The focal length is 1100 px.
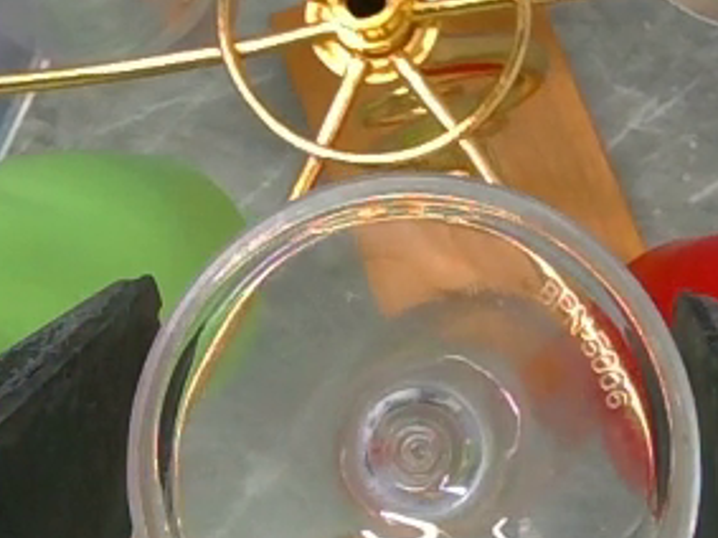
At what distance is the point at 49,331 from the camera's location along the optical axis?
0.127 meters

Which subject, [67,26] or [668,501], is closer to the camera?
[668,501]

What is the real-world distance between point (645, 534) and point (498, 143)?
1.206 ft

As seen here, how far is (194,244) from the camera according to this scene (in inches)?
11.53

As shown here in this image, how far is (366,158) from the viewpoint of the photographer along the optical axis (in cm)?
19.6

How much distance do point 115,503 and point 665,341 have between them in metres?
0.069

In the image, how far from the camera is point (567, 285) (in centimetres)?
14.2

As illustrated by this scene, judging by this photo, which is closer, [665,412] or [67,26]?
[665,412]

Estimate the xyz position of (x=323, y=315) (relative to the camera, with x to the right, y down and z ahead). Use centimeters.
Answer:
(-0.4, 0.6, 14.6)

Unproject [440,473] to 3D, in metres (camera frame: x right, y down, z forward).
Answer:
(0.011, 0.026, 0.144)

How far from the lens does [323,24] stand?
7.76 inches

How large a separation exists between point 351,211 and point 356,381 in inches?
0.88

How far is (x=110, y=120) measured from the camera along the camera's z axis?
538 millimetres

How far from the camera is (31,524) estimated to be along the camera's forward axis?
109mm

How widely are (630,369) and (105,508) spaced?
0.065 metres

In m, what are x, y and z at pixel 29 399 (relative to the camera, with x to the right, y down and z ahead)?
(-0.030, 0.012, 0.107)

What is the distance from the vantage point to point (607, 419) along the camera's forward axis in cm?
13.9

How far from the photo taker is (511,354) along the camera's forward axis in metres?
0.145

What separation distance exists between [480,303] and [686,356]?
28mm

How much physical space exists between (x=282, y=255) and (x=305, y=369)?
15mm

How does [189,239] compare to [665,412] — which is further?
[189,239]
